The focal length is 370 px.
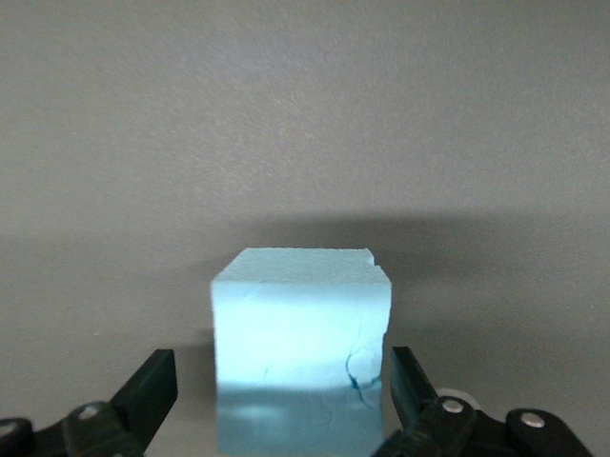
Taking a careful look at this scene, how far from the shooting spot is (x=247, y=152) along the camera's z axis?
0.540 ft

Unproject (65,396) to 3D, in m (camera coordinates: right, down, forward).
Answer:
(-0.121, 0.082, 0.183)

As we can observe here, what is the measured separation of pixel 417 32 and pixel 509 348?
147 mm

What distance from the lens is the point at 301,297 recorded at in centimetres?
11.3

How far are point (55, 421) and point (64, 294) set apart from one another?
0.219 ft

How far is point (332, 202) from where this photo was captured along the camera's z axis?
16.6cm

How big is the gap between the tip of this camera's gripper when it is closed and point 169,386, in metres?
0.049

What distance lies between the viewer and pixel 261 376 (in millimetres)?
116

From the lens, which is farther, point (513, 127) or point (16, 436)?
point (513, 127)

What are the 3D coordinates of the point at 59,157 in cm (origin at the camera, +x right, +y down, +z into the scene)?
(-11.4, -3.5, 16.8)

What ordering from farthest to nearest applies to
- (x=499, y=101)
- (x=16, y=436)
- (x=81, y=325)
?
(x=81, y=325) → (x=499, y=101) → (x=16, y=436)

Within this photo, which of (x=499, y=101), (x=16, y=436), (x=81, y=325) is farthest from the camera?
(x=81, y=325)

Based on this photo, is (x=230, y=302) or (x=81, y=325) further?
(x=81, y=325)

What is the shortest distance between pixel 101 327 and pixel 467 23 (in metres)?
0.216

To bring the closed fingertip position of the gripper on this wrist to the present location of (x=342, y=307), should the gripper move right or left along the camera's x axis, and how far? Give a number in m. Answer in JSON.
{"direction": "right", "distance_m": 0.021}

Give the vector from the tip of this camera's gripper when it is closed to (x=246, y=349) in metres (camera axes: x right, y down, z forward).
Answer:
(-0.009, -0.025, -0.049)

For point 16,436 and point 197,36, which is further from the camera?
point 197,36

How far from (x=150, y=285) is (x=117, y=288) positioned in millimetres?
16

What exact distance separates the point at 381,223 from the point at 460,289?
0.048m

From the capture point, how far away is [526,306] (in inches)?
6.60

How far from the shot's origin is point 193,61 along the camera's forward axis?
0.161 m

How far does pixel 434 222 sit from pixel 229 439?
0.388 ft

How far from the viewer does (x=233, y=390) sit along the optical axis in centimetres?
11.7

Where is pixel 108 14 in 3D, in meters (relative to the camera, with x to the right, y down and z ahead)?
(-0.087, -0.095, 0.160)

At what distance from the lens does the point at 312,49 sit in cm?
15.8

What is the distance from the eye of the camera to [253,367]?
11.6 centimetres
